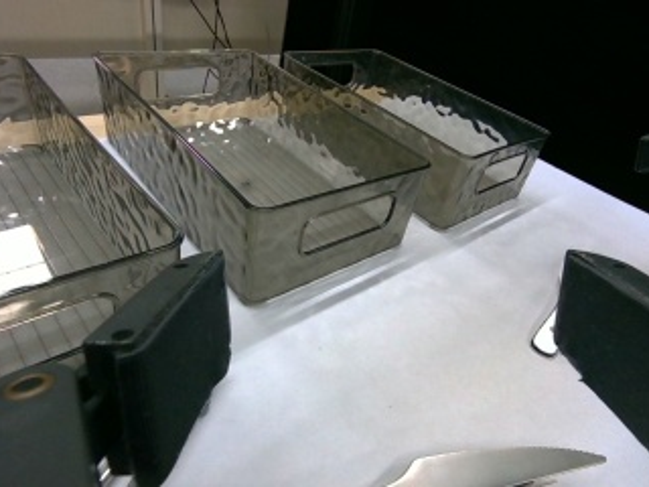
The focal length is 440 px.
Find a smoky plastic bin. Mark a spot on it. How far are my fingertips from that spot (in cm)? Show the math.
Where the fingertips would meet: at (396, 273), depth ≈ 11.4 cm
Smoky plastic bin: at (284, 183), depth ≈ 40.6 cm
Ahead = object depth − fingertip depth = 40.6 − 11.4 = 29.2 cm
Right of the fingertips ≈ -7.8 cm
Down from the fingertips ≈ -6.3 cm
Distance = √(ahead² + right² + down²) = √(29.2² + (-7.8)² + (-6.3)²) = 30.9 cm
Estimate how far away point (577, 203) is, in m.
0.514
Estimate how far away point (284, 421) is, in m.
0.226
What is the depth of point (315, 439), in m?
0.222
